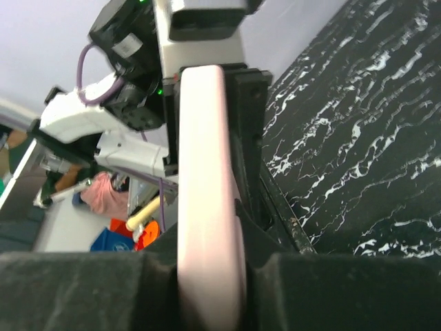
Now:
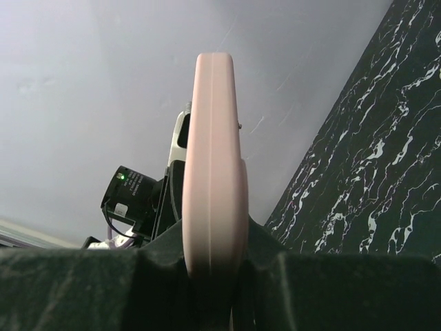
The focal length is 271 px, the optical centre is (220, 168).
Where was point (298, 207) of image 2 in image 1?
[280, 108]
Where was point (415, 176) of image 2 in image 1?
[411, 93]
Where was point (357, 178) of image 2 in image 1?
[352, 87]
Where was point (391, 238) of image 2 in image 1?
[372, 145]
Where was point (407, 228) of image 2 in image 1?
[390, 138]
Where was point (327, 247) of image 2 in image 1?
[306, 147]
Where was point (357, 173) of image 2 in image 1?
[353, 83]
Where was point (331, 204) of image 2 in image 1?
[318, 109]
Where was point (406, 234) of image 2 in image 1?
[387, 143]
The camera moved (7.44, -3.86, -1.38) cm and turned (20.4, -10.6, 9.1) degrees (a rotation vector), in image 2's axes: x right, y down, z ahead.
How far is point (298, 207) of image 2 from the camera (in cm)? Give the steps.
In image 1: (280, 108)
Lens distortion: small
With the camera's turn undone = (280, 108) rotated by (-20.4, 10.6, -9.1) degrees = (331, 192)
Parallax in x = 331 - 298 = 33 px
Pixels from centre = 331 - 220 = 111 px
Depth = (focal length * move right - pixels from centre * move ahead) / parallax = (271 * 7.44 - 111 * (-1.38)) / 33 = (2016.24 - (-153.18)) / 33 = 2169.42 / 33 = 65.7 cm
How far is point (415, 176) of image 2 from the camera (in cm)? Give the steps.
In image 1: (411, 93)
Lens distortion: small
With the camera's turn undone = (411, 93) rotated by (-20.4, 10.6, -9.1) degrees = (474, 151)
Parallax in x = 474 - 415 = 59 px
Pixels from centre = 474 - 220 = 254 px
Depth = (focal length * move right - pixels from centre * move ahead) / parallax = (271 * 7.44 - 254 * (-1.38)) / 59 = (2016.24 - (-350.52)) / 59 = 2366.76 / 59 = 40.1 cm
